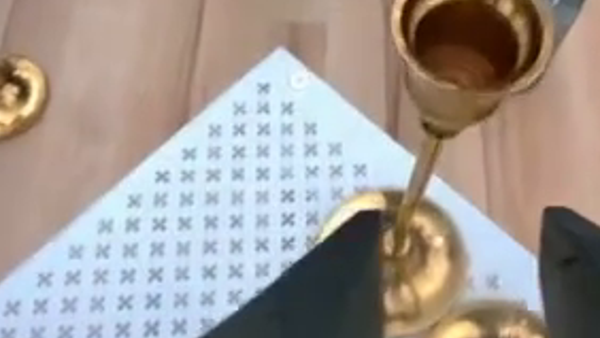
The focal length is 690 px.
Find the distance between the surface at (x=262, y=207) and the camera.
324 millimeters

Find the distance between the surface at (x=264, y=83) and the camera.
347 millimeters

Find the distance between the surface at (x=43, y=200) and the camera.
476 millimeters

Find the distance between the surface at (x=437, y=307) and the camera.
298 millimeters

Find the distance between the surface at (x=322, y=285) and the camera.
78 millimeters

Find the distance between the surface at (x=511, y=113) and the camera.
491 millimeters

